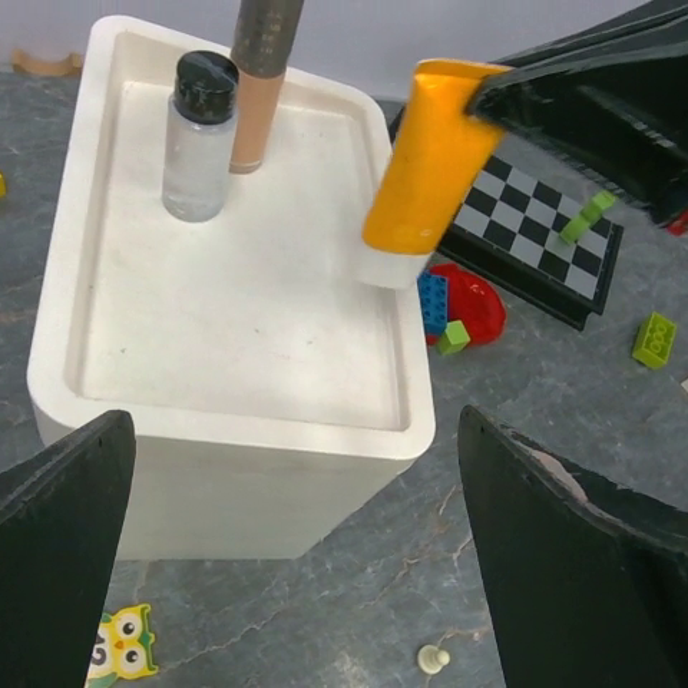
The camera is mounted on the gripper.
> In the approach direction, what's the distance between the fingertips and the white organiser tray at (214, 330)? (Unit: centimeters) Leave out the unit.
13.3
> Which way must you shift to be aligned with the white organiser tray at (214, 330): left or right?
left
